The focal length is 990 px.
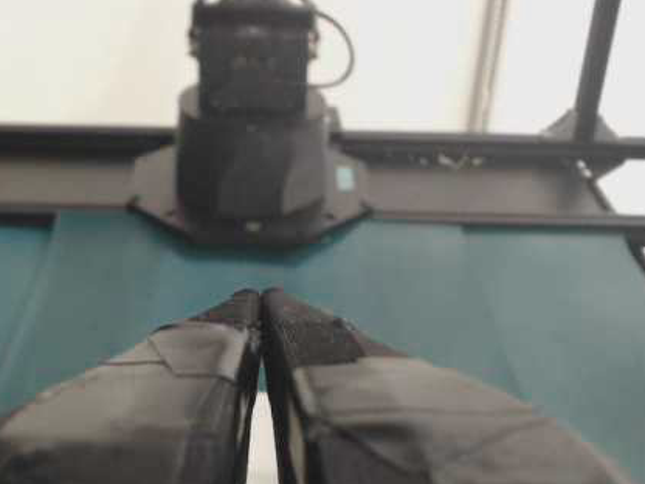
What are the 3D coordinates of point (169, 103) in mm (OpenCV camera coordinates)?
(-232, -211, 1496)

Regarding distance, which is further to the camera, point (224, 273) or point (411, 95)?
point (411, 95)

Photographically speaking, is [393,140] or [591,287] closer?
[591,287]

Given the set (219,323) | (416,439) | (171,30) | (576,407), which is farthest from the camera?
(171,30)

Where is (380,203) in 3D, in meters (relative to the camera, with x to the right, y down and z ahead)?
(0.052, -0.034, 0.883)

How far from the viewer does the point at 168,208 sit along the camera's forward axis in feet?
2.672

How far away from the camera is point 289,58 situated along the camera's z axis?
2.582 feet

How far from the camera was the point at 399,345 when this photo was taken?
688 millimetres

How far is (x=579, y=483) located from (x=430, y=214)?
2.463 feet

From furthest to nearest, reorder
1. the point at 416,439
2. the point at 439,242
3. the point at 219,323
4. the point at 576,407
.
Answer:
the point at 439,242 > the point at 576,407 > the point at 219,323 > the point at 416,439

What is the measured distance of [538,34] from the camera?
1.454 meters

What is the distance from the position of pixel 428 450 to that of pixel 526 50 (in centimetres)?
143.4

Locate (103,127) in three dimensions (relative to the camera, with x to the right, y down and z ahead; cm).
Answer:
(-21.1, -11.0, 94.2)

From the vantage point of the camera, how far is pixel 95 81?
147.7 cm

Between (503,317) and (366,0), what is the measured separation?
820 millimetres

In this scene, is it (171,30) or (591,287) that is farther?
(171,30)

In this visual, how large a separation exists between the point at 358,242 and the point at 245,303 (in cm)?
65.9

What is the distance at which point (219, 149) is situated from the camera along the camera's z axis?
79.1 cm

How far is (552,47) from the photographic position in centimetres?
145.9

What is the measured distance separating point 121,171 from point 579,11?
0.804 m

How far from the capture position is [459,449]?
0.311ft

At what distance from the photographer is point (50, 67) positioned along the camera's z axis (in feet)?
4.812

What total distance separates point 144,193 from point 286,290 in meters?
0.173
